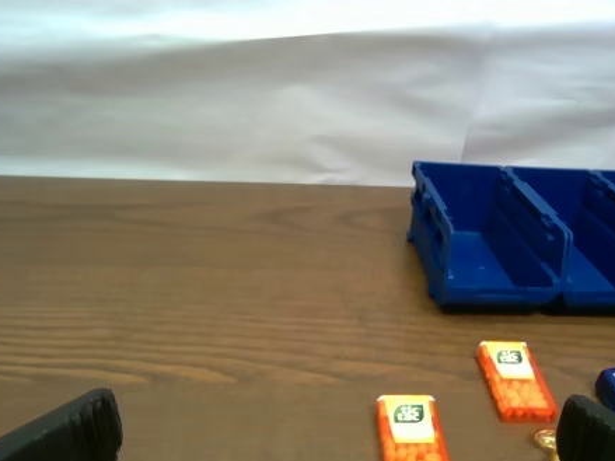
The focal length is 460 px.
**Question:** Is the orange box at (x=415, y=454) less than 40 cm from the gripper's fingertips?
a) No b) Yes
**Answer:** b) Yes

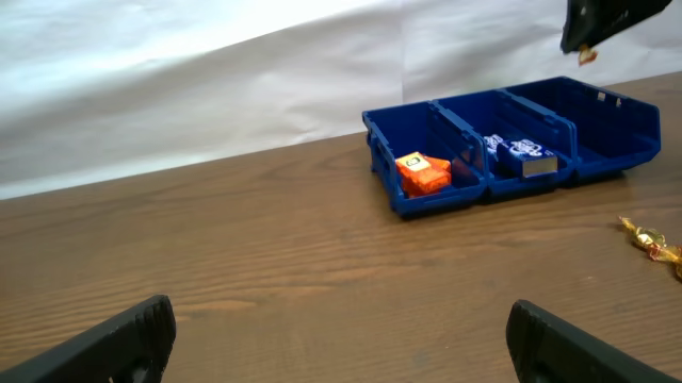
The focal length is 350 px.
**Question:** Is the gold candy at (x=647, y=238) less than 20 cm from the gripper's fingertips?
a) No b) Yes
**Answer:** a) No

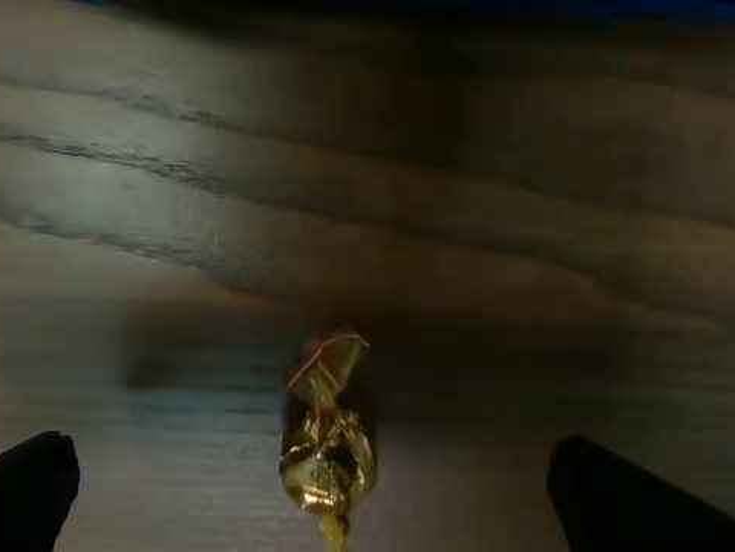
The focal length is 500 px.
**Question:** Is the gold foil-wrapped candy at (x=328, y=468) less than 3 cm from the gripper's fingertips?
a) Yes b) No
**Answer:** a) Yes

